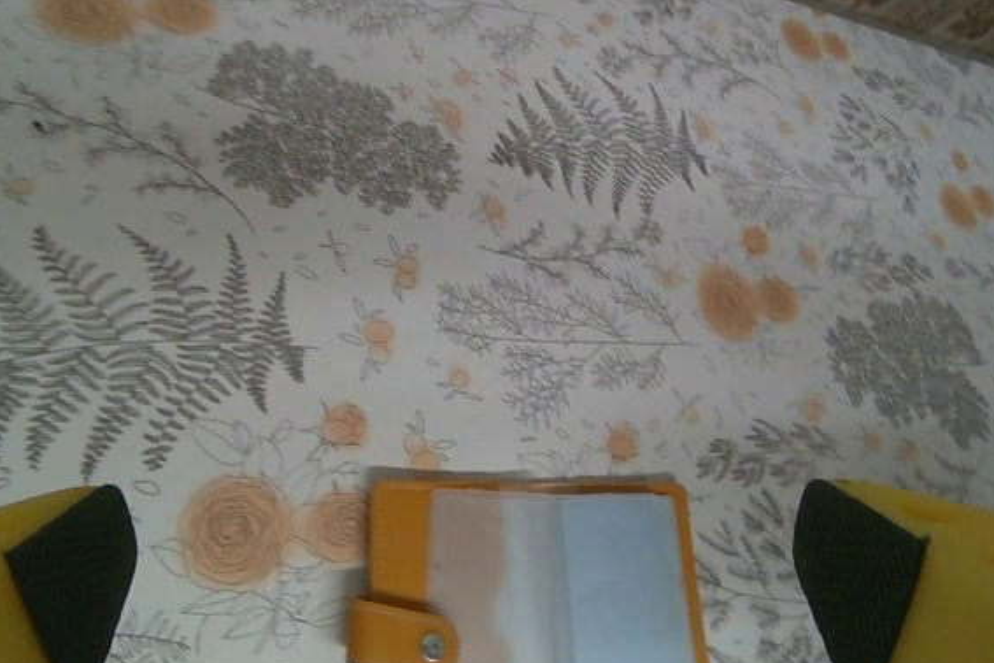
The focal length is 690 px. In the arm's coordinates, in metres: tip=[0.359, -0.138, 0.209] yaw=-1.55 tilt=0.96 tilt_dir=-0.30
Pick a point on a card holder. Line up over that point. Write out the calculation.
Card holder: at (532, 581)
Going straight down, the gripper lands at: (253, 561)
Gap right in the image ~ 0.112 m
Gap up in the image ~ -0.007 m
Image right, in the arm's axes = (cos(yaw), sin(yaw)) = (cos(-1.55), sin(-1.55)) = (0.021, -1.000)
Image up, in the arm's axes = (-sin(yaw), cos(yaw)) = (1.000, 0.021)
Move = gap right * image right + gap up * image up = 0.112 * (0.021, -1.000) + (-0.007) * (1.000, 0.021) = (-0.005, -0.112) m
Target = tip + move = (0.359, -0.138) + (-0.005, -0.112) = (0.354, -0.250) m
Distance to move = sqrt((-0.005)**2 + (-0.112)**2) = 0.112 m
Lined up before the move (within 0.02 m)? 0.112 >= 0.02, so no
